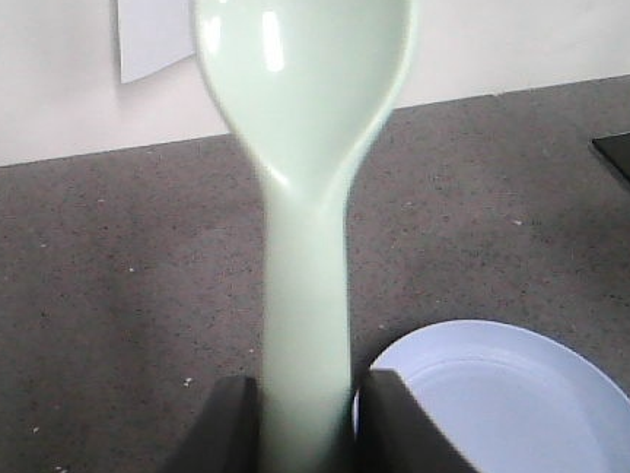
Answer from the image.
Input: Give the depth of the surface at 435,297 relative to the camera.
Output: 60.9 cm
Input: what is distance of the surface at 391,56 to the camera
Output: 12.9 cm
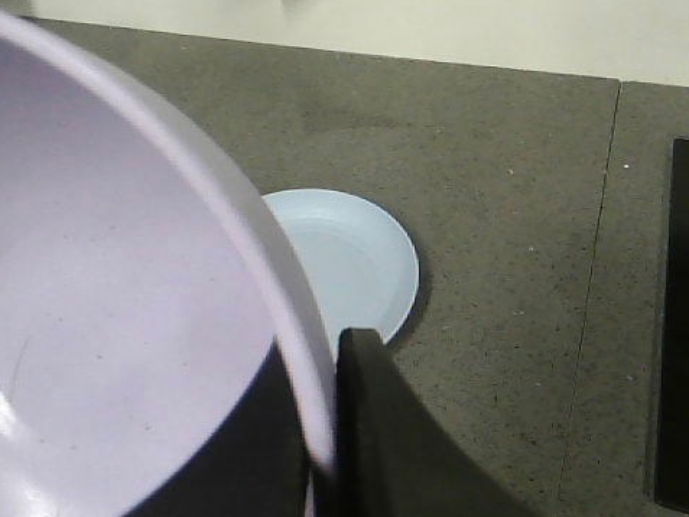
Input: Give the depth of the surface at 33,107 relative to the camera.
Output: 13.0 cm
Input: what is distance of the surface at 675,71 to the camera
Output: 79.3 cm
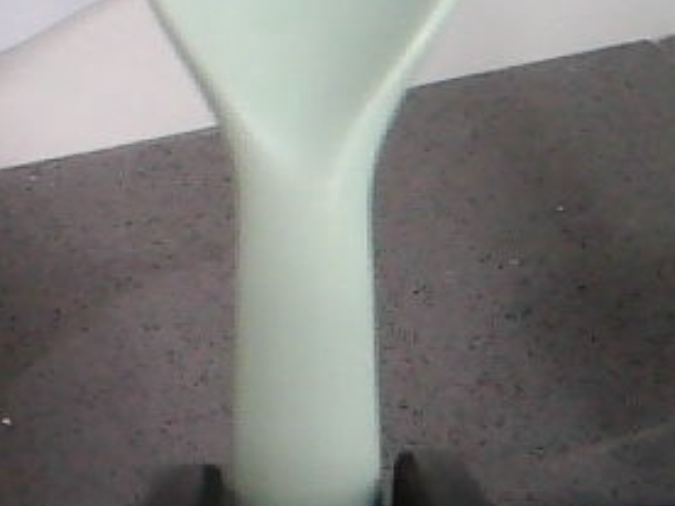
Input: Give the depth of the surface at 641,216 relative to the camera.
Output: 65.9 cm
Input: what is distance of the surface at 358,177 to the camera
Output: 12.1 cm
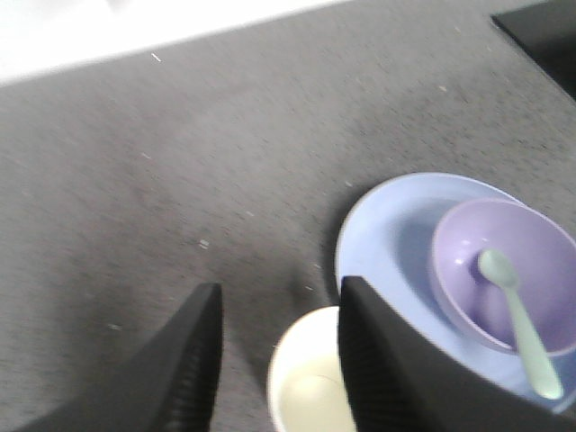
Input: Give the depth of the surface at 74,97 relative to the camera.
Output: 48.6 cm
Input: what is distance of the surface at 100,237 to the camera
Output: 40.3 cm
